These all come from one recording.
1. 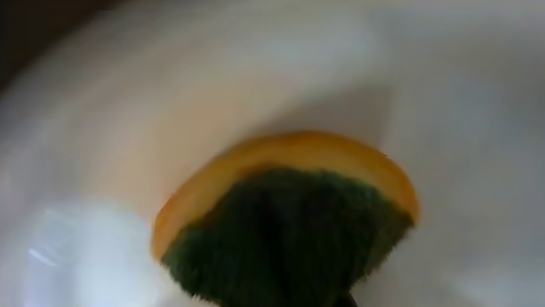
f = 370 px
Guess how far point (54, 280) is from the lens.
0.095 meters
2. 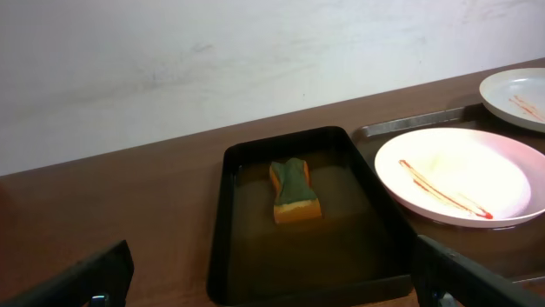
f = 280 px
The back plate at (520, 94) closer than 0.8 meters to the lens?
Yes
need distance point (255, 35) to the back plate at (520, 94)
0.473 meters
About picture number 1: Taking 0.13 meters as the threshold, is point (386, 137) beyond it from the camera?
No
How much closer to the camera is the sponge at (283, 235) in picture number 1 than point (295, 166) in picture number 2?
0.303 meters
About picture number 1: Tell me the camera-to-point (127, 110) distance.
0.082 meters
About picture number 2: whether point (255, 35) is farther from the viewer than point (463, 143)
Yes
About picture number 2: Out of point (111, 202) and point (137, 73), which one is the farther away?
Point (137, 73)
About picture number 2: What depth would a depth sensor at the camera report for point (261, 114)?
0.617 meters
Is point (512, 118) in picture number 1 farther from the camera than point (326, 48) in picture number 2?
No
